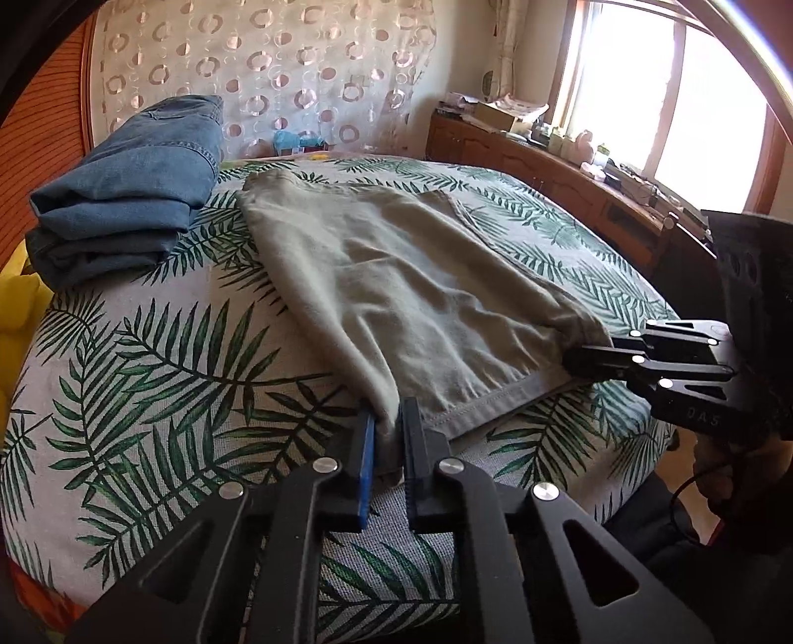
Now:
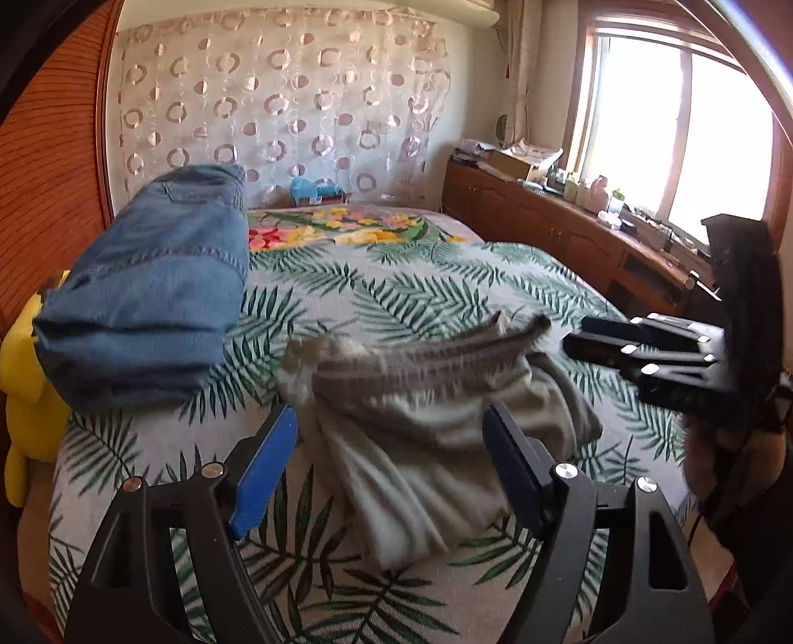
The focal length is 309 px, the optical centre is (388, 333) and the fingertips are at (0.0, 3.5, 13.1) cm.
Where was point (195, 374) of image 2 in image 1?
[162, 238]
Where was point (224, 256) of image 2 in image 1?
[198, 149]
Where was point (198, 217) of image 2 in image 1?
[178, 124]
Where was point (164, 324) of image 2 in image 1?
[140, 194]
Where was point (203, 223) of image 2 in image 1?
[182, 127]
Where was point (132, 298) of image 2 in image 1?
[114, 172]
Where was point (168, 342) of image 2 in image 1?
[142, 207]
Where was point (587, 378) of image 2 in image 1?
[546, 264]
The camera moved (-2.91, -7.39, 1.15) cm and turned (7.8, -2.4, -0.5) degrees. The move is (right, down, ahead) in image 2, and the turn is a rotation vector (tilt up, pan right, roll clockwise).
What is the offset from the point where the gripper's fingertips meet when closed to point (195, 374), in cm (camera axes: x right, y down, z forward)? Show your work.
Match in image 1: (162, 238)
Lens distortion: too large to triangulate
Depth ~ 17.7 cm
Right of the camera ~ -13.0 cm
Down from the camera ~ 2.7 cm
Offset = (right, down, depth) - fingertips = (-13.0, 2.7, 17.7) - (0.0, 3.5, 13.1) = (-13.0, -0.8, 4.6) cm
Is that point where the fingertips would close? no
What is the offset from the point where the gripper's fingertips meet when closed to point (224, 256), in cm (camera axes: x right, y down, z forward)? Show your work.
Match in image 1: (198, 149)
Lens distortion: too large to triangulate
Depth ~ 20.6 cm
Right of the camera ~ -12.5 cm
Down from the camera ~ -5.9 cm
Offset = (right, down, depth) - fingertips = (-12.5, -5.9, 20.6) - (0.0, 3.5, 13.1) = (-12.5, -9.4, 7.5) cm
Is that point where the fingertips would close? no
